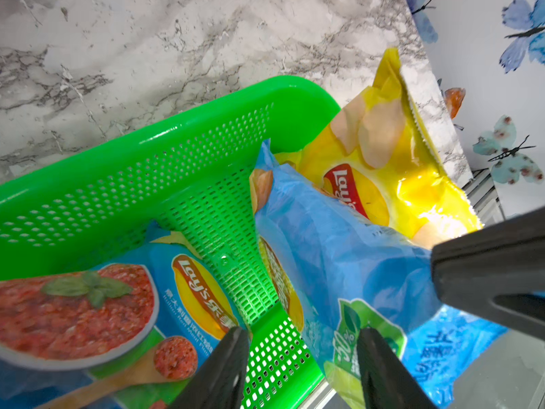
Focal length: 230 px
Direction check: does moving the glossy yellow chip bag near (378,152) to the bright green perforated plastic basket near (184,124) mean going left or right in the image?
Left
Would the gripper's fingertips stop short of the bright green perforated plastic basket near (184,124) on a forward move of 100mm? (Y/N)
Y
